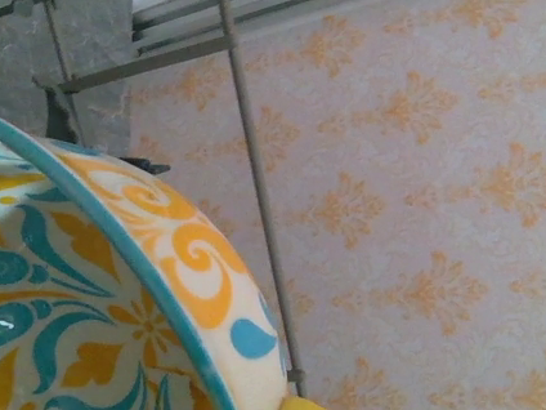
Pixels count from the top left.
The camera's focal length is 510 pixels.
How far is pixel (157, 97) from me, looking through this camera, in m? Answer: 0.488
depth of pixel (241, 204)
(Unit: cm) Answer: 42.7
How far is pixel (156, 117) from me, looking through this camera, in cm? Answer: 48.2
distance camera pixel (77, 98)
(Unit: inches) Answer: 9.0
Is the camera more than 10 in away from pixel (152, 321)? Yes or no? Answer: No.
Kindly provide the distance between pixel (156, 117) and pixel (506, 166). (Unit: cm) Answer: 30.7
